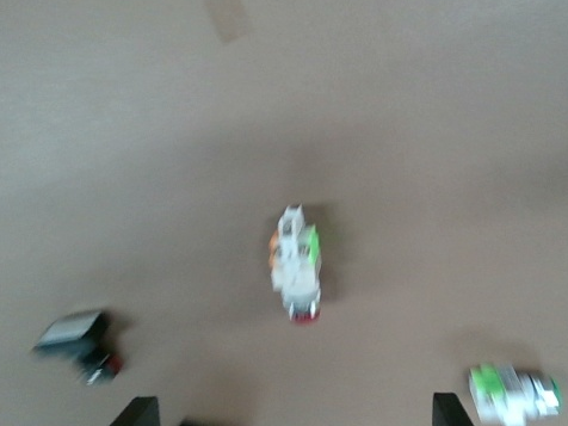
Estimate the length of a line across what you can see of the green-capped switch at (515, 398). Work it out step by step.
True span ≈ 6.7 cm
Endpoints: (473, 398), (560, 398)
Span in the image = 560 − 473 = 87 px
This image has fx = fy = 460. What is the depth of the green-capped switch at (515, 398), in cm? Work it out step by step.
Distance = focal length × true span ÷ span in the image = 460 × 6.7 ÷ 87 = 35.4 cm
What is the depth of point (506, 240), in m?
0.33
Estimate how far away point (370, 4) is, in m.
0.29
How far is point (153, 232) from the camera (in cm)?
35.7
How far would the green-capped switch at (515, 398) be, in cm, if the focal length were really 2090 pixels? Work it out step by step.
Distance = focal length × true span ÷ span in the image = 2090 × 6.7 ÷ 87 = 161.0 cm
